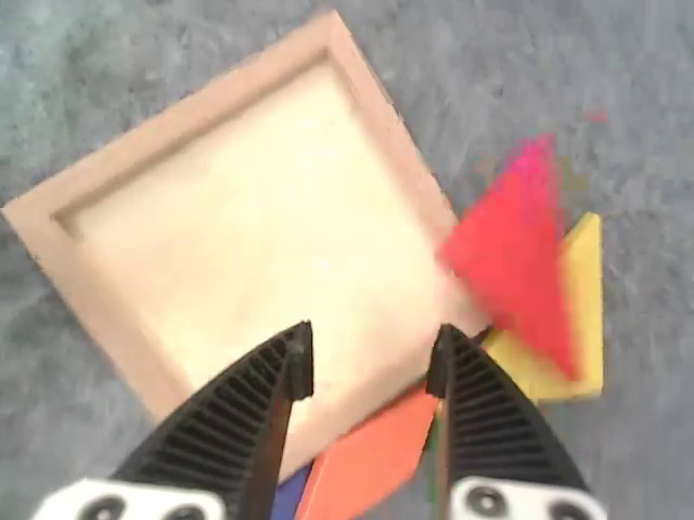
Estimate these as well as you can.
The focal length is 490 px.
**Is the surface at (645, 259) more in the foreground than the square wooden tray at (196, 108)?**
no

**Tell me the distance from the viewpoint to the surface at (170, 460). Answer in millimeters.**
81

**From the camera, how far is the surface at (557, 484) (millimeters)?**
78

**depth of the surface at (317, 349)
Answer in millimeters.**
183

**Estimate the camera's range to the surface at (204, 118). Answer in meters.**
0.171

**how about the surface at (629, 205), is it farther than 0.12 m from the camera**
yes

